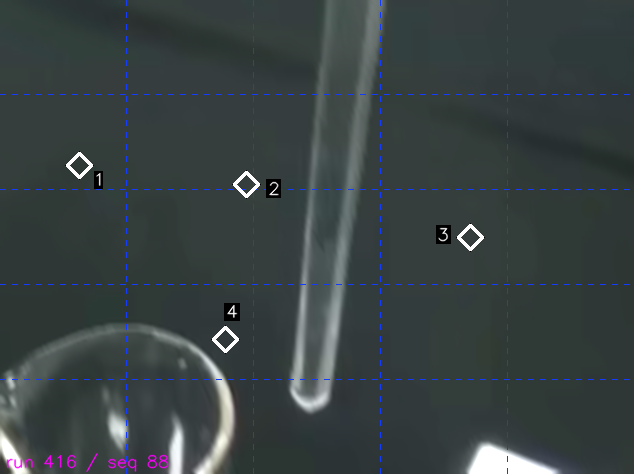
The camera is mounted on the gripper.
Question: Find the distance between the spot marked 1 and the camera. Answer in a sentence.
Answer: Looking through the camera, the spot marked 1 is about 0.645 m away.

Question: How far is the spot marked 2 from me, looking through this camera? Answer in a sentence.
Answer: Measured from the camera, the spot marked 2 is 0.639 m away.

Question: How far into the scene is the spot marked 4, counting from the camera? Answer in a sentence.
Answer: The camera sees the spot marked 4 at a depth of 0.574 m.

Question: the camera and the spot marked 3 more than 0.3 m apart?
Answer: Yes

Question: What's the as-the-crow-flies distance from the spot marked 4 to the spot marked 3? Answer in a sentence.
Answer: The distance of the spot marked 4 from the spot marked 3 is about 0.118 m.

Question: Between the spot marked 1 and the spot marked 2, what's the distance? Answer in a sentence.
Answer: The spot marked 1 and the spot marked 2 are 0.076 m apart.

